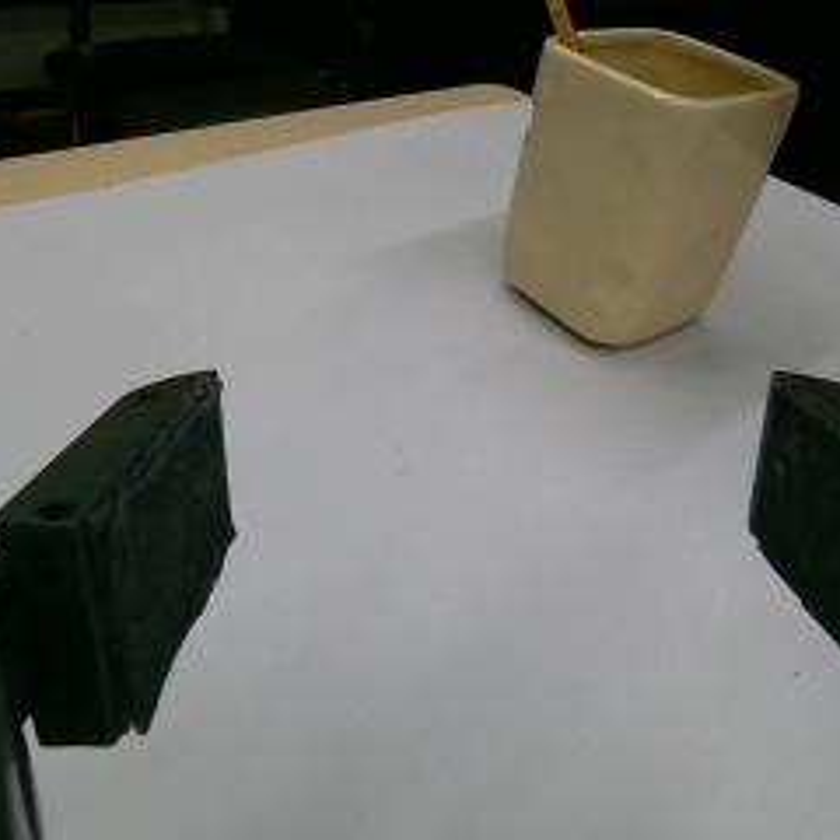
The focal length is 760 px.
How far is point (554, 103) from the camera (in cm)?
30.1
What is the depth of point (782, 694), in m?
0.219
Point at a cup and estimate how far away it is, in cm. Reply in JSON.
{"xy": [652, 138], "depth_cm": 27.5}
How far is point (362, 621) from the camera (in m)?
0.221
